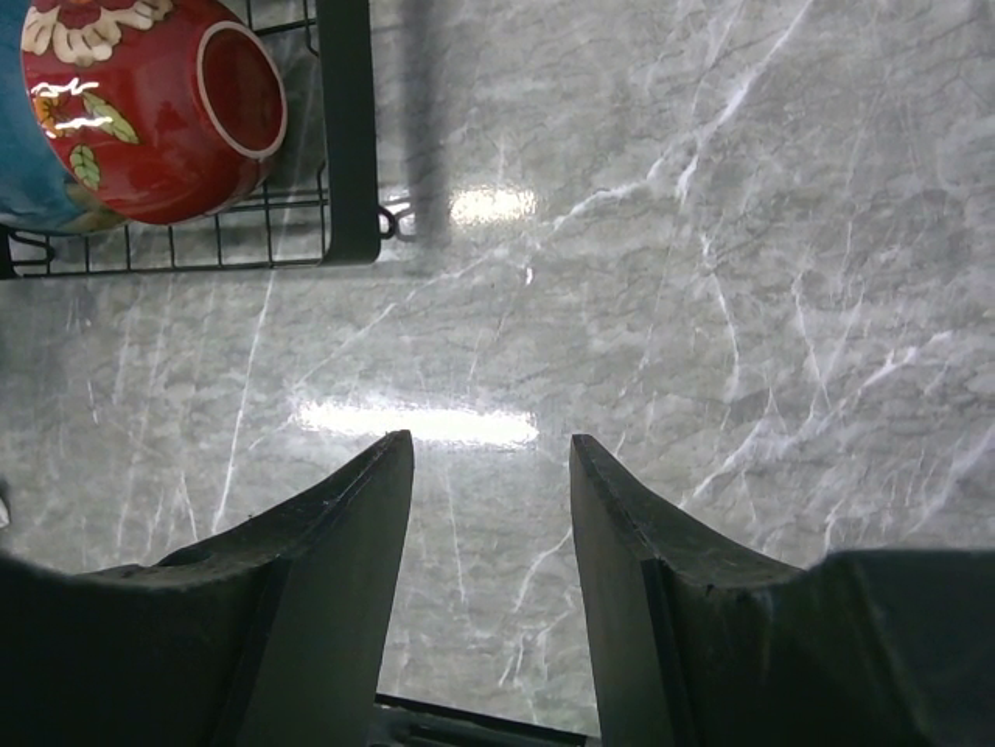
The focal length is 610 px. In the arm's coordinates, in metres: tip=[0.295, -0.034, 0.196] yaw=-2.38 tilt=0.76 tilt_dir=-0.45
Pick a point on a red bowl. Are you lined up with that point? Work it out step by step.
Red bowl: at (157, 94)
Where the gripper would land, going straight down: (613, 346)
Error right in the picture: about -0.175 m
Error up in the picture: about 0.113 m
Picture right, in the arm's axes = (cos(yaw), sin(yaw)) = (cos(-2.38), sin(-2.38)) = (-0.724, -0.690)
Picture up, in the arm's axes = (-sin(yaw), cos(yaw)) = (0.690, -0.724)
Move = error right * picture right + error up * picture up = -0.175 * (-0.724, -0.690) + 0.113 * (0.690, -0.724) = (0.205, 0.039) m
New position = tip + move = (0.295, -0.034) + (0.205, 0.039) = (0.500, 0.005) m
Distance to move = sqrt(0.205^2 + 0.039^2) = 0.209 m
Lined up (within 0.02 m)? 0.209 >= 0.02, so no
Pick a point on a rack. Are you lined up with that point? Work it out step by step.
Rack: at (316, 213)
Where the gripper would land, going straight down: (613, 346)
Error right in the picture: about -0.176 m
Error up in the picture: about 0.071 m
Picture right, in the arm's axes = (cos(yaw), sin(yaw)) = (cos(-2.38), sin(-2.38)) = (-0.724, -0.690)
Picture up, in the arm's axes = (-sin(yaw), cos(yaw)) = (0.690, -0.724)
Move = error right * picture right + error up * picture up = -0.176 * (-0.724, -0.690) + 0.071 * (0.690, -0.724) = (0.176, 0.070) m
New position = tip + move = (0.295, -0.034) + (0.176, 0.070) = (0.471, 0.036) m
Distance to move = sqrt(0.176^2 + 0.070^2) = 0.189 m
Lined up (within 0.02 m)? 0.189 >= 0.02, so no
